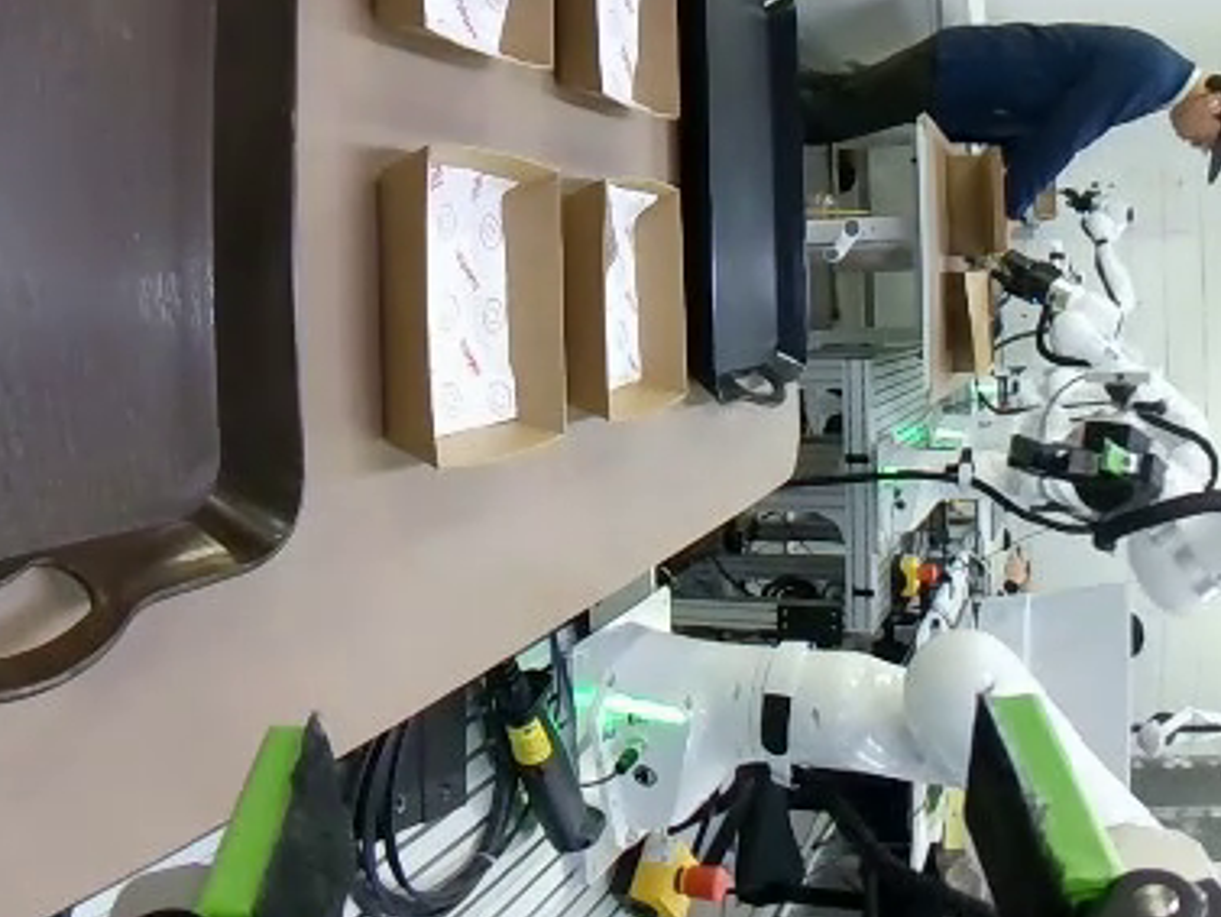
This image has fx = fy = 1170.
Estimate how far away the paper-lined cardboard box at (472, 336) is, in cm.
58.7
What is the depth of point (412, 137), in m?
0.53
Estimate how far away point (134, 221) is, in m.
0.36
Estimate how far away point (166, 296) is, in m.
0.38
